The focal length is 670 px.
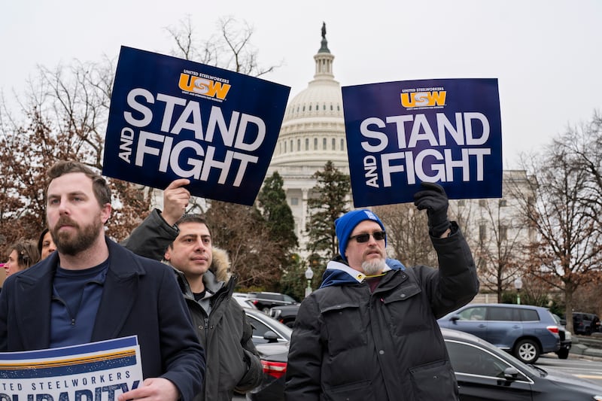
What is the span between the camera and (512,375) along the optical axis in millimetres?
8055

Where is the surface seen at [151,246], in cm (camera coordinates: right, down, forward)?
(-81, 25, 366)

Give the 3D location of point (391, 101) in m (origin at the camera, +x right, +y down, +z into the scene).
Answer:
(0.60, -0.65, 4.42)

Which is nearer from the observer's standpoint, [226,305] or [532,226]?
[226,305]

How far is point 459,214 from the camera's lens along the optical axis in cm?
4009

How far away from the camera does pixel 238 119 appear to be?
14.5 ft

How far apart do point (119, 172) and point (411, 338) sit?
2.10 meters

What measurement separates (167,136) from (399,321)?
6.05 ft

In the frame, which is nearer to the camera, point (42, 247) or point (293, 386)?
point (293, 386)

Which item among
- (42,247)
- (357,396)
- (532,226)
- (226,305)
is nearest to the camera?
(357,396)

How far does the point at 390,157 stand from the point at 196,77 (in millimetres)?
1358

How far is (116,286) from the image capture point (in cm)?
274

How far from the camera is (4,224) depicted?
21.2 m

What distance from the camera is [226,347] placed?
398 centimetres

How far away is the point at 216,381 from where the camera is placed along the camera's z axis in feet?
12.7

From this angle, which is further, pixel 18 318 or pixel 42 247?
pixel 42 247

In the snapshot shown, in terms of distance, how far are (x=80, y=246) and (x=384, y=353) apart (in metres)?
1.66

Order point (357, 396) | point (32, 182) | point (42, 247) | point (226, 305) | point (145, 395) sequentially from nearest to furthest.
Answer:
point (145, 395) → point (357, 396) → point (226, 305) → point (42, 247) → point (32, 182)

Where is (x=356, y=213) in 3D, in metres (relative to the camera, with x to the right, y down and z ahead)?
(0.33, 0.08, 4.04)

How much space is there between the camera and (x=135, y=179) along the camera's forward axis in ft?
14.1

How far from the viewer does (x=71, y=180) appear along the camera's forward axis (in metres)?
2.81

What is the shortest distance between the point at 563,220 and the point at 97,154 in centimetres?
2268

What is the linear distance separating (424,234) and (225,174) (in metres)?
39.4
